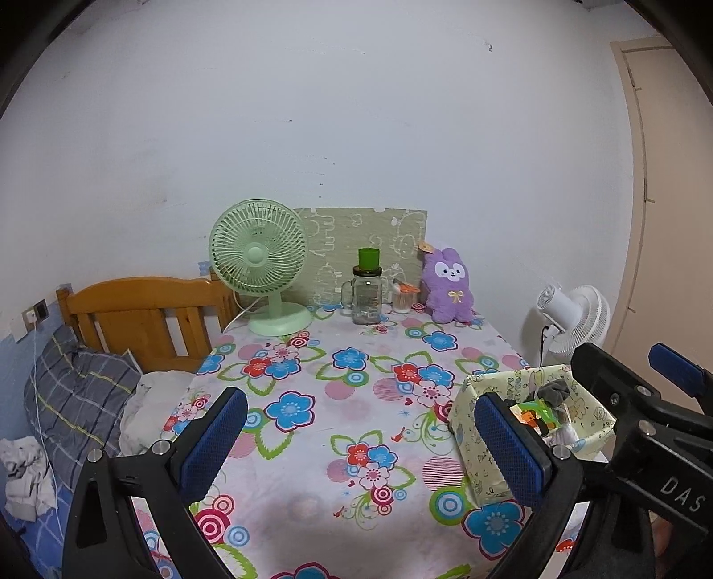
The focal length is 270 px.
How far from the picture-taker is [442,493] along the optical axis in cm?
27.6

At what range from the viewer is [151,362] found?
80.9 centimetres

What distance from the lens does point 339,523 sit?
0.24 m

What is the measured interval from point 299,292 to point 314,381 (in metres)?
0.38

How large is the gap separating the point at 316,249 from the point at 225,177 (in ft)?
1.14

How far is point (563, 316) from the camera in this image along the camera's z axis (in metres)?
0.71

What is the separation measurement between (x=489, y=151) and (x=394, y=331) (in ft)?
2.05

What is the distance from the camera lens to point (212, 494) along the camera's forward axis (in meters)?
0.26

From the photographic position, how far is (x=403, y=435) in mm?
371

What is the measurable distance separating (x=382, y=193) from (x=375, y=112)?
243 millimetres

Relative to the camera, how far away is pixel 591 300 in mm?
670

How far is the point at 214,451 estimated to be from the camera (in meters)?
0.08

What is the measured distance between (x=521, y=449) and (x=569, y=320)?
0.90 metres

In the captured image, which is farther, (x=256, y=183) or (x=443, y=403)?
(x=256, y=183)

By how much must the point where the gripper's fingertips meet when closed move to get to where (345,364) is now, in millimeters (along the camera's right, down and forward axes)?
(-27, 70, 413)

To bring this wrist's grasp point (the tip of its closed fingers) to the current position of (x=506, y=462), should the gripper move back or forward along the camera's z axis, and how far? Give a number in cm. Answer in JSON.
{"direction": "back", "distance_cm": 5.5}

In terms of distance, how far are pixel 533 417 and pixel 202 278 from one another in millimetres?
861

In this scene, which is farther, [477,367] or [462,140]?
[462,140]

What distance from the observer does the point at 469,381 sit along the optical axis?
0.34 meters

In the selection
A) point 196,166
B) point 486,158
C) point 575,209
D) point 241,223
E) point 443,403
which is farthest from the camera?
point 575,209

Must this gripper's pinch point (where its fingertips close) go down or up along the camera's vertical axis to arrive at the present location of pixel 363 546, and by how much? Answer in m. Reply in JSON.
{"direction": "down", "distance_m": 0.219}

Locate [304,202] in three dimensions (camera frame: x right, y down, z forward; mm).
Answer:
(-150, -298, 700)

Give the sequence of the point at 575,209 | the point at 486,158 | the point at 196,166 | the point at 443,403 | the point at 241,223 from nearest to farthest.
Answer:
the point at 443,403 → the point at 241,223 → the point at 196,166 → the point at 486,158 → the point at 575,209

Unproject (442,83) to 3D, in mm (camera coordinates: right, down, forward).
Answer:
(245, -671, 572)

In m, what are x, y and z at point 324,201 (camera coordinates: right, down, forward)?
(-0.095, -0.301, 0.704)

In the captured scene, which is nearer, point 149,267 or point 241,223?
point 241,223

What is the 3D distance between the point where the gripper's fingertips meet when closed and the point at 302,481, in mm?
257
